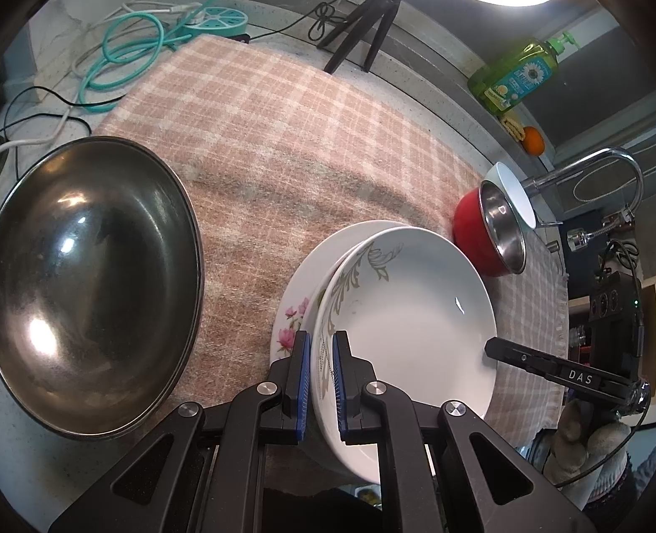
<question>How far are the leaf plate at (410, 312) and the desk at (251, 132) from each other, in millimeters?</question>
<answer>197 millimetres</answer>
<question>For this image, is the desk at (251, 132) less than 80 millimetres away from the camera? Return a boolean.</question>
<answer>False</answer>
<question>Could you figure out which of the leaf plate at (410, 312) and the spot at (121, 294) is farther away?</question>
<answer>The leaf plate at (410, 312)</answer>
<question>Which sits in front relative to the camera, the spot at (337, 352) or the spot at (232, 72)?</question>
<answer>The spot at (337, 352)</answer>
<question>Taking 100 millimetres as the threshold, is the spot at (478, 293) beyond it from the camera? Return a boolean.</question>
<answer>True</answer>
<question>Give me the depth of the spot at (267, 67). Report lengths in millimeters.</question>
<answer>226 millimetres</answer>
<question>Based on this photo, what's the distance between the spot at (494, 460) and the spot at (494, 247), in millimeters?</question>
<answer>214 millimetres</answer>
